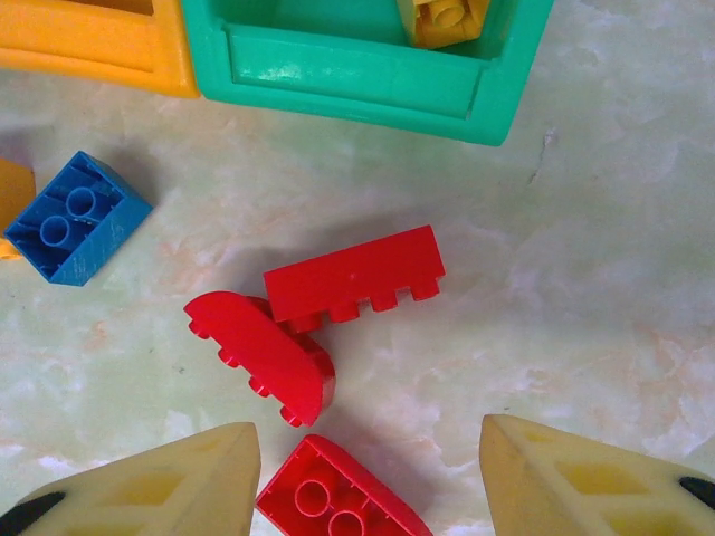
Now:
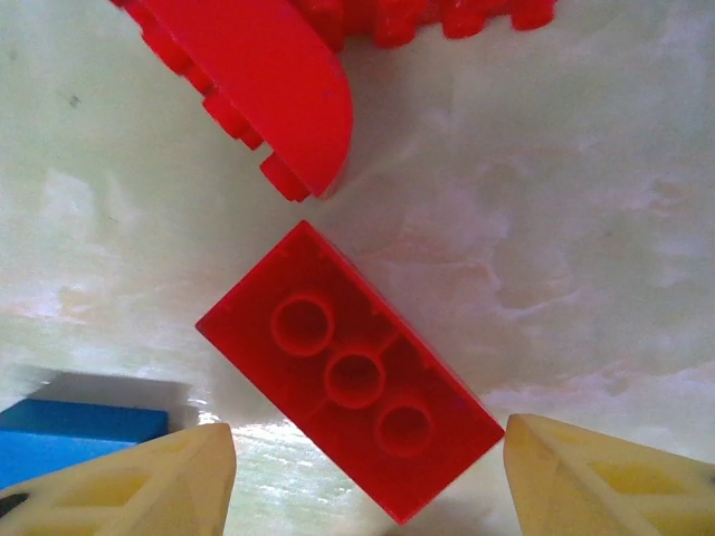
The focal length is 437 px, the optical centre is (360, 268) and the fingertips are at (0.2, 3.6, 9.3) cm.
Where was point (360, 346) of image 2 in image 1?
[348, 506]
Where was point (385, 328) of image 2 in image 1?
[361, 494]
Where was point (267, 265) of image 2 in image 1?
[289, 464]
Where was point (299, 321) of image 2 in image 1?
[311, 494]
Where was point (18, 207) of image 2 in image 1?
[151, 434]
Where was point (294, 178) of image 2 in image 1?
[296, 417]
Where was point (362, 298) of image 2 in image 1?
[345, 478]
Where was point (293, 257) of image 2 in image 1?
[303, 458]
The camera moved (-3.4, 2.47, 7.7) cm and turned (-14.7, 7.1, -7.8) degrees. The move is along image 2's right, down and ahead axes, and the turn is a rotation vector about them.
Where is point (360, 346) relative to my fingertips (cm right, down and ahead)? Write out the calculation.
In image 1: (348, 506)
Lens distortion: small
With the camera's turn undone = (348, 506) rotated by (14.7, -7.1, 7.8) degrees = (274, 372)
Parallax in x = 274 - 360 = -86 px
Pixels from centre = 274 - 360 = -86 px
Depth = (focal length * move right - pixels from centre * move ahead) / parallax = (437 * (-3.4) - (-86) * 7.7) / (-86) = (-1485.8 - (-662.2)) / (-86) = -823.6 / (-86) = 9.6 cm
Right of the camera = (x - centre x) * depth / focal length = (360 - 360) * 9.6 / 437 = 0.0 cm
Down from the camera = (y - centre y) * depth / focal length = (346 - 268) * 9.6 / 437 = 1.7 cm
From the fingertips = (right, down, depth) - fingertips = (0.0, 1.7, 9.6) - (0.2, 3.6, 9.3) = (-0.2, -1.9, 0.3) cm
Would the fingertips close on that exact spot? maybe
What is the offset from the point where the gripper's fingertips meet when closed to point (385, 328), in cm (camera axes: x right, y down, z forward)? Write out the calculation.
In image 1: (361, 494)
Lens distortion: small
With the camera's turn undone = (361, 494) rotated by (14.7, -7.1, 7.8) degrees = (288, 363)
Parallax in x = 288 - 385 = -97 px
Pixels from centre = 288 - 360 = -72 px
Depth = (focal length * move right - pixels from centre * move ahead) / parallax = (437 * (-3.4) - (-72) * 7.7) / (-97) = (-1485.8 - (-554.4)) / (-97) = -931.4 / (-97) = 9.6 cm
Right of the camera = (x - centre x) * depth / focal length = (385 - 360) * 9.6 / 437 = 0.5 cm
Down from the camera = (y - centre y) * depth / focal length = (328 - 268) * 9.6 / 437 = 1.3 cm
From the fingertips = (right, down, depth) - fingertips = (0.5, 1.3, 9.6) - (0.2, 3.6, 9.3) = (0.3, -2.3, 0.3) cm
Would the fingertips close on that exact spot? no
